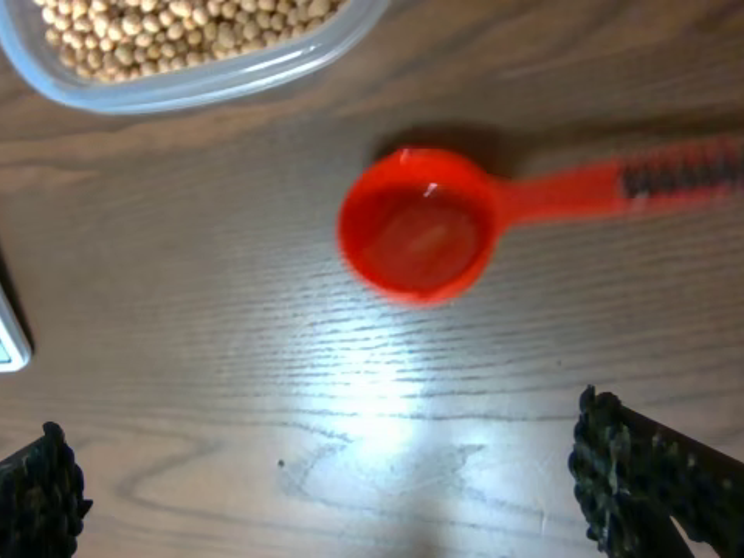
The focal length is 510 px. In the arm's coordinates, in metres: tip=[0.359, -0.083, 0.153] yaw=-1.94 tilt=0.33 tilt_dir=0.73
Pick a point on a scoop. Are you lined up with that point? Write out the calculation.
Scoop: pixel (428, 211)
Where the gripper would land: (404, 270)
Error right in the picture ≈ 0.007 m
Error up in the picture ≈ 0.025 m
Picture right, in the arm's axes = (cos(yaw), sin(yaw)) = (cos(-1.94), sin(-1.94)) = (-0.361, -0.933)
Picture up, in the arm's axes = (-sin(yaw), cos(yaw)) = (0.933, -0.361)
Move = error right × picture right + error up × picture up = 0.007 × (-0.361, -0.933) + 0.025 × (0.933, -0.361) = (0.021, -0.016) m
Target = tip + move = (0.359, -0.083) + (0.021, -0.016) = (0.380, -0.099) m
Distance to move = √(0.021² + (-0.016)²) = 0.026 m
Lined up (within 0.02 m)? 0.026 ≥ 0.02, so no
